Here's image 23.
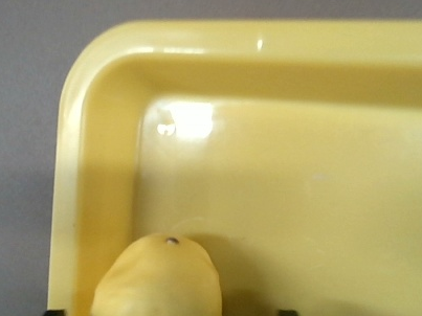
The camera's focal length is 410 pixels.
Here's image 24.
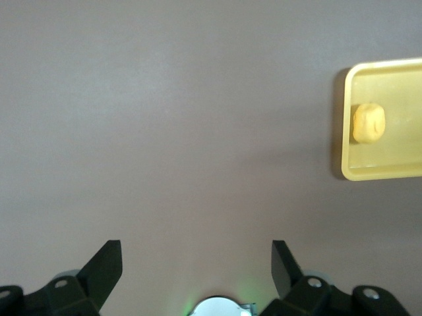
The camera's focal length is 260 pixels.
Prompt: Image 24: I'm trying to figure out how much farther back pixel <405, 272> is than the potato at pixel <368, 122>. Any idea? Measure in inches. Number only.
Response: 4.8

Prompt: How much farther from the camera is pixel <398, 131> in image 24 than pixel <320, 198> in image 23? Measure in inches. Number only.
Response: 16.0

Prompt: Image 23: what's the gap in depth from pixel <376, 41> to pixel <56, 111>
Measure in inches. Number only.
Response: 2.7

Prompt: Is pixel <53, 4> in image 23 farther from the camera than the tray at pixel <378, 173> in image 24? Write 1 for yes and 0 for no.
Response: 0

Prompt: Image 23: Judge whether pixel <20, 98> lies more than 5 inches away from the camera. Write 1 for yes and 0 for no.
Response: 1

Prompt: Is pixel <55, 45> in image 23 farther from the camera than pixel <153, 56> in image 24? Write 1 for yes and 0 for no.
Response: 0

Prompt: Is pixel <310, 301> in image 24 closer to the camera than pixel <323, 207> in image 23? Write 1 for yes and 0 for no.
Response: 1

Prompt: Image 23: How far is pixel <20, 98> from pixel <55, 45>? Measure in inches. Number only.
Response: 1.4

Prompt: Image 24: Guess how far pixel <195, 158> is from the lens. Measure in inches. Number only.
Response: 24.2

